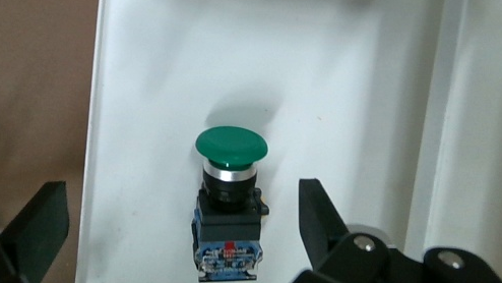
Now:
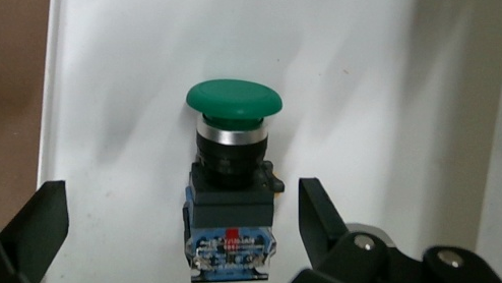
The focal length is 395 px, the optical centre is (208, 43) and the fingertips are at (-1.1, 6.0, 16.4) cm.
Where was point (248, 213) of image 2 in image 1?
[241, 230]
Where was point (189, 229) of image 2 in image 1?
[197, 242]
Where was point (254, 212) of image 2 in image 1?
[246, 229]
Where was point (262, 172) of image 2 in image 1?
[253, 198]
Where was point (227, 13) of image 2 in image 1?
[226, 76]
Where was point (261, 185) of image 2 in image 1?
[252, 209]
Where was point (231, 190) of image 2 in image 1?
[228, 214]
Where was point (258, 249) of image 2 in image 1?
[249, 257]
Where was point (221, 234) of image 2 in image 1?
[222, 246]
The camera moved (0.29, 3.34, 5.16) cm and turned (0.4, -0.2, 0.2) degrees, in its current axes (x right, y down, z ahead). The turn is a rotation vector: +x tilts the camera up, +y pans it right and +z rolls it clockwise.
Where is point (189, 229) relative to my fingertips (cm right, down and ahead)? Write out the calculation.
In image 1: (197, 242)
Lens distortion: small, but the parallax is too slight for a reliable depth
Depth by eye ≈ 15.5 cm
Right of the camera = (x − centre x) × depth / focal length = (189 − 208) × 15.5 / 395 = -0.7 cm
Down from the camera = (y − centre y) × depth / focal length = (229 − 43) × 15.5 / 395 = 7.3 cm
From the fingertips = (right, down, depth) − fingertips = (-0.7, 7.3, 15.5) − (-1.1, 6.0, 16.4) = (0.4, 1.3, -0.9) cm
Would the fingertips close on that exact spot? maybe
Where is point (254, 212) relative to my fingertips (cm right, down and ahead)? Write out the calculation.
In image 1: (246, 229)
Lens distortion: small, but the parallax is too slight for a reliable depth
Depth by eye ≈ 15.0 cm
Right of the camera = (x − centre x) × depth / focal length = (254 − 208) × 15.0 / 395 = 1.7 cm
Down from the camera = (y − centre y) × depth / focal length = (212 − 43) × 15.0 / 395 = 6.4 cm
From the fingertips = (right, down, depth) − fingertips = (1.7, 6.4, 15.0) − (-1.1, 6.0, 16.4) = (2.8, 0.4, -1.4) cm
Would the fingertips close on that exact spot? maybe
